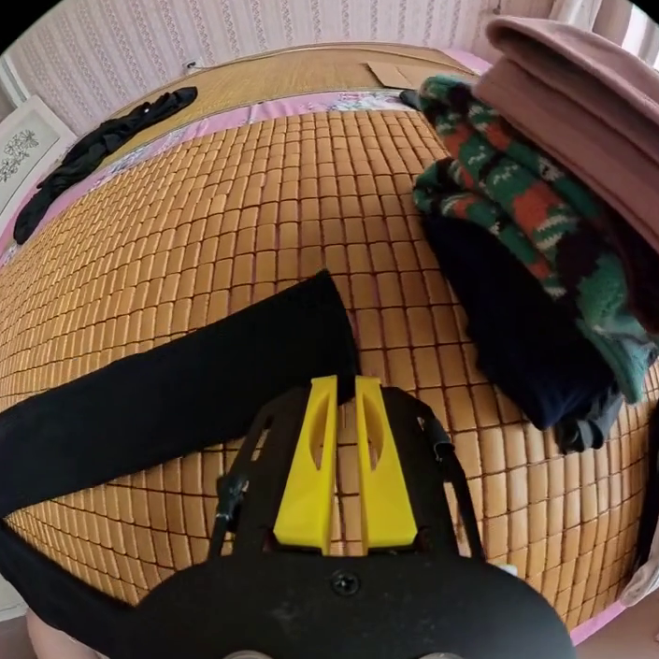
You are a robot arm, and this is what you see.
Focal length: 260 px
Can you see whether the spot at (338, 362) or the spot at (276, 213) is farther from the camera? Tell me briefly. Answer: I think the spot at (276, 213).
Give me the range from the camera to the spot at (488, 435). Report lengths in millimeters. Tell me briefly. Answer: Its depth is about 218 millimetres.
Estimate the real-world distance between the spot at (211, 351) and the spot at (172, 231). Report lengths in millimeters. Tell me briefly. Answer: They're about 243 millimetres apart.
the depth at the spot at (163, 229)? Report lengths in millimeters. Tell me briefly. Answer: 380 millimetres or so.
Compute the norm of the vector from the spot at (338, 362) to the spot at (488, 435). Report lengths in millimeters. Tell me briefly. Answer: That's roughly 172 millimetres.
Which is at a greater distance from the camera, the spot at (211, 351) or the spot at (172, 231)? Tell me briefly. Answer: The spot at (172, 231), I'd say.
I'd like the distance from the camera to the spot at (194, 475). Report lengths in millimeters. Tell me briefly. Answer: I'd estimate 229 millimetres.
